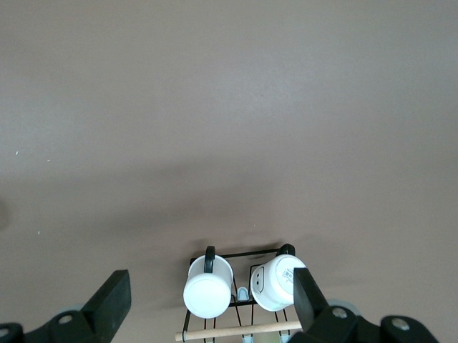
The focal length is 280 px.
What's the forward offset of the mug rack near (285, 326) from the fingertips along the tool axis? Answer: 0.324 m.
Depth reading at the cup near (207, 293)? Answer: 0.504 m.
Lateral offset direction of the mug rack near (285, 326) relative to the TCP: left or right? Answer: Right.
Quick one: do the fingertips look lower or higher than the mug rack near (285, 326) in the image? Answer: Higher.
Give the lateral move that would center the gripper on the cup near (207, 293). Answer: 0.028 m to the left.
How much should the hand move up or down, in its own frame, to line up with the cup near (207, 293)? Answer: 0.199 m down.
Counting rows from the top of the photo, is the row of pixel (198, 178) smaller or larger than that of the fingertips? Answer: Smaller.
